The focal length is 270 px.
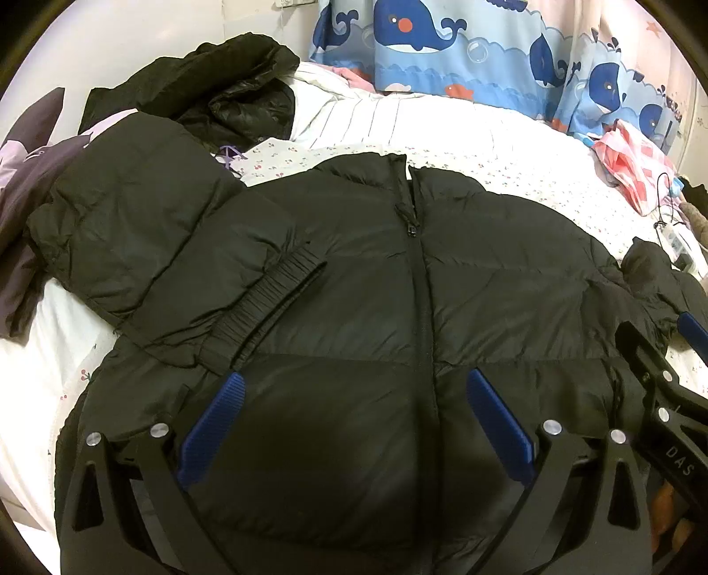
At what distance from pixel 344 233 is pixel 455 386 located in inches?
7.36

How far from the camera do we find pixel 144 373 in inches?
5.62

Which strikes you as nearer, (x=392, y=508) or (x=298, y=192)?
(x=392, y=508)

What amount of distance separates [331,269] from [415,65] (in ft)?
3.13

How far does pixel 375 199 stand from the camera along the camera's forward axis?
330 millimetres

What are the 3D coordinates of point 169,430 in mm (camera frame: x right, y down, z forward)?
(-58, 42, 62)

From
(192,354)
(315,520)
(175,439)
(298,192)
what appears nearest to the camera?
(175,439)

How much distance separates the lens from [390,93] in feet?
2.59

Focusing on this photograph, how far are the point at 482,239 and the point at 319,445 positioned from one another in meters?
0.27

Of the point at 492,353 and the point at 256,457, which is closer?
the point at 256,457

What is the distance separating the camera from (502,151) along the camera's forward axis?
55.1 centimetres

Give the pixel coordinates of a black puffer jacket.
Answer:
[398, 288]

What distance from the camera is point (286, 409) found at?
0.471 ft

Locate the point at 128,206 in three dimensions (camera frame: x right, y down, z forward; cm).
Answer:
(-19.3, -7.5, 16.3)

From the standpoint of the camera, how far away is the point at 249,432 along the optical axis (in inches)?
5.14

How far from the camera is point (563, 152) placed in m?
0.55

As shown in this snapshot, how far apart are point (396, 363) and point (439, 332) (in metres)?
0.04

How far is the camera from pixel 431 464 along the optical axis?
5.05 inches
